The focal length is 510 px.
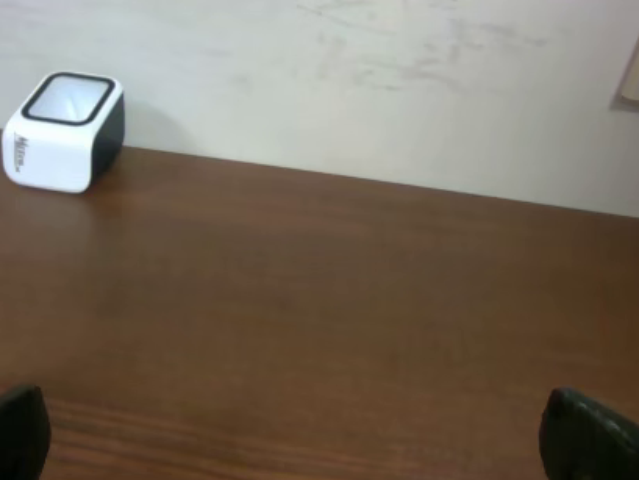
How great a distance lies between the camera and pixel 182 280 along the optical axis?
0.40 metres

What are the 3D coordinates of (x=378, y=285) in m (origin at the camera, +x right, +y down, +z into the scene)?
(0.051, 0.039, 0.442)

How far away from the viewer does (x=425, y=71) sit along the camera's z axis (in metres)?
0.57

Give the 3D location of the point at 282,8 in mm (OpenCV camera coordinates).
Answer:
(-41, -249, 536)

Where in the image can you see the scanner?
[64, 132]

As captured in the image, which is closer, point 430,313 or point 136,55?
point 430,313

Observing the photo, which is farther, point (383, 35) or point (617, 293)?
point (383, 35)

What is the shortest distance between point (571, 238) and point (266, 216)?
1.134 ft

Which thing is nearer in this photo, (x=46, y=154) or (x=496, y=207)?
(x=46, y=154)

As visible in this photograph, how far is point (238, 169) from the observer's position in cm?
60.8

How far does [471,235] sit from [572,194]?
0.19 metres

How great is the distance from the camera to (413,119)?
60.1 centimetres

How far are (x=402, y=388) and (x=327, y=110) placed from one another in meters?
0.36

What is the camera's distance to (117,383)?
11.96 inches

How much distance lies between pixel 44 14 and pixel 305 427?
525 mm

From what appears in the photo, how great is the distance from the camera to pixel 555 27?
54.6cm

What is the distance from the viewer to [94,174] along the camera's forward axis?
0.50 meters

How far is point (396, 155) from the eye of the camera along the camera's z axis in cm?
62.5
